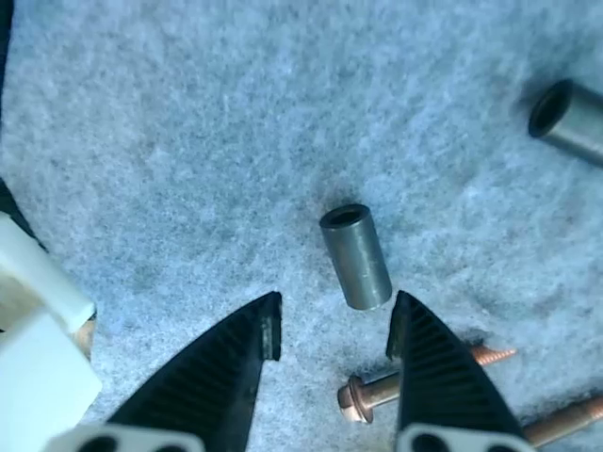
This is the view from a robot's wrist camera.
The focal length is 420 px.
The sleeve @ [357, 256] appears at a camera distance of 0.142m.
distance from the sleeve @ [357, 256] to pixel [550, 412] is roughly 0.118m
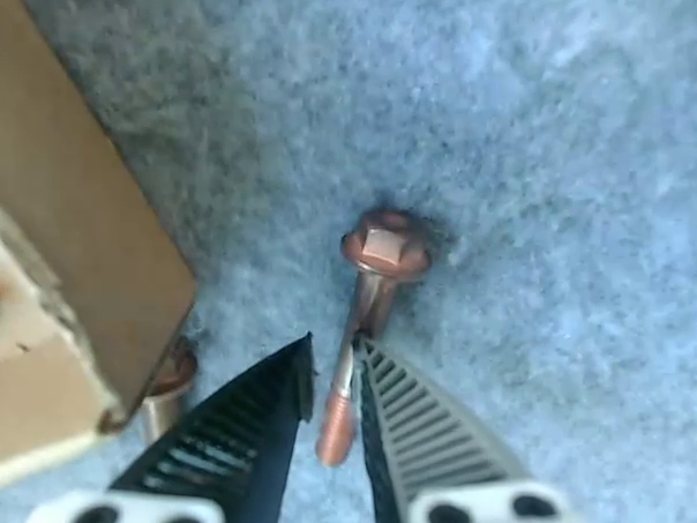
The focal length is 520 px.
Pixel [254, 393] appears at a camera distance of 0.106m.
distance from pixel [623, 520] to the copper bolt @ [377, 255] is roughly 0.124m
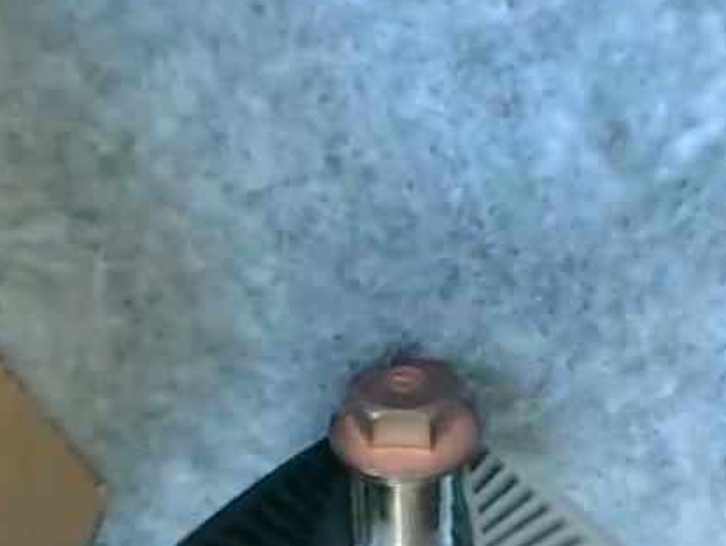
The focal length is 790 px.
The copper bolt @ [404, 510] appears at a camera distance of 0.114m.
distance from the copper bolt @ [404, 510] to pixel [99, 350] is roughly 0.049m
